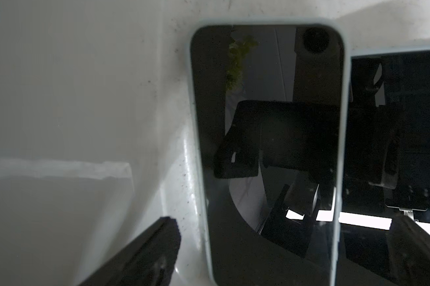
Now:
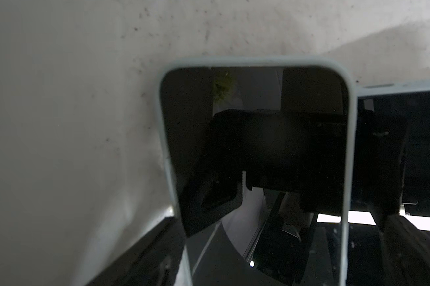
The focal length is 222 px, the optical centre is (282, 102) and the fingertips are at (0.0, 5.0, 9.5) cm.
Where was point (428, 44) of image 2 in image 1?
[416, 19]
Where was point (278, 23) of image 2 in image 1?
out of view
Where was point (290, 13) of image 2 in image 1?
out of view
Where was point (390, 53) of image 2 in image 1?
[382, 26]
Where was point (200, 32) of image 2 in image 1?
[224, 1]
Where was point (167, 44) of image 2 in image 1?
[198, 10]
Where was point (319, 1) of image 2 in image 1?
out of view
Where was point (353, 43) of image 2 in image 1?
[350, 15]
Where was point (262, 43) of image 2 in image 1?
[274, 13]
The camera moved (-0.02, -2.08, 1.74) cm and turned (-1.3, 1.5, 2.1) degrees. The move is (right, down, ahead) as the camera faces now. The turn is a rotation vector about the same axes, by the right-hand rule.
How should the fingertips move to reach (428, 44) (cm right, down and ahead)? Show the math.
Same point in image 1: (416, 19)
Lens distortion: small
With the camera's turn undone = (416, 19) rotated by (1.3, -1.5, -2.1) degrees = (406, 10)
Parallax in y = 10 - 44 = -34 px
Pixels from centre = 10 - 102 = -92 px
Depth = (focal length * move down - pixels from centre * move ahead) / parallax = (222 * (-2.08) - (-92) * 1.74) / (-34) = (-461.76 - (-160.08)) / (-34) = -301.68 / (-34) = 8.9 cm
Right of the camera = (x - centre x) * depth / focal length = (428 - 282) * 8.9 / 222 = 5.9 cm
Down from the camera = (y - centre y) * depth / focal length = (44 - 102) * 8.9 / 222 = -2.3 cm
Offset = (right, down, depth) - fingertips = (5.9, -2.3, 8.9) - (0.0, 5.0, 9.5) = (5.9, -7.3, -0.6) cm
Between the fingers? no
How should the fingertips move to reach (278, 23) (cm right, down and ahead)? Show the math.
Same point in image 1: out of view, so can't triangulate
Depth ≈ 8.7 cm
Right of the camera ≈ -0.2 cm
Down from the camera ≈ -2.9 cm
Offset = (right, down, depth) - fingertips = (-0.2, -2.9, 8.7) - (0.0, 5.0, 9.5) = (-0.2, -7.9, -0.8) cm
Between the fingers? no
